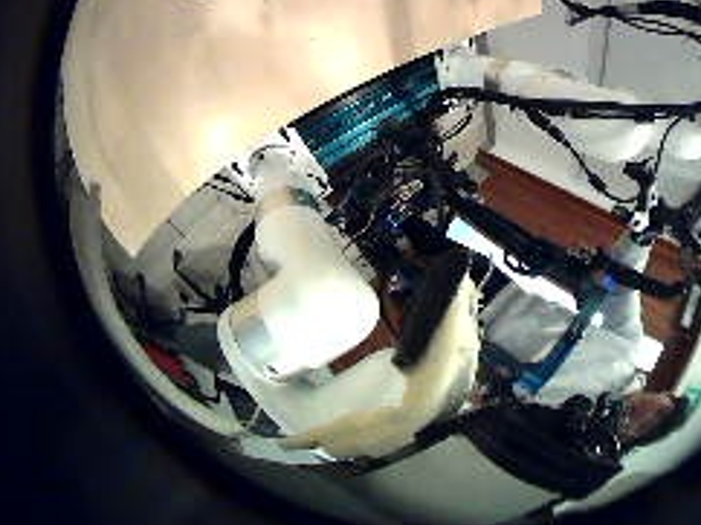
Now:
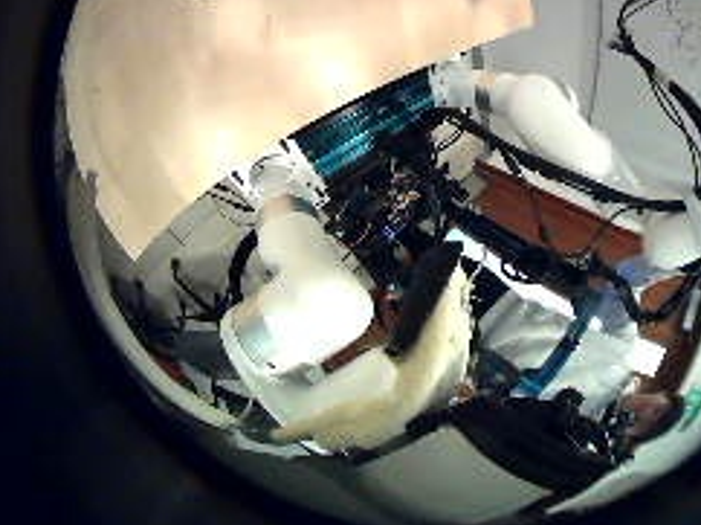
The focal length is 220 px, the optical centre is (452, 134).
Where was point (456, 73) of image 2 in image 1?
[462, 60]
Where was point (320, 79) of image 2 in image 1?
[321, 65]
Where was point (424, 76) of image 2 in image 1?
[430, 63]
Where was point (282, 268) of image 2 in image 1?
[282, 266]
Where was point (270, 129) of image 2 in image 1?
[270, 118]
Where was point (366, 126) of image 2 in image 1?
[369, 114]
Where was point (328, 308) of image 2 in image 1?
[331, 310]
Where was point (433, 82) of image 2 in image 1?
[438, 69]
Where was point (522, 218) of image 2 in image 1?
[525, 209]
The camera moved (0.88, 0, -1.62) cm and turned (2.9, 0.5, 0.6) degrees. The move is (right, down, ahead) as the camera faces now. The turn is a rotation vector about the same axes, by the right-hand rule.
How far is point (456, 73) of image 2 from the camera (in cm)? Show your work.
In image 1: (462, 60)
Lens distortion: small
Without the rotation = (462, 60) rotated by (-2.9, -0.5, -0.6) degrees = (459, 72)
Parallax in x = 459 − 456 = 3 px, too small to triangulate
Depth by eye ≈ 51.3 cm
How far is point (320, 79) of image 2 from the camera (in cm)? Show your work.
In image 1: (321, 65)
Lens distortion: too large to triangulate
Depth by eye ≈ 31.3 cm
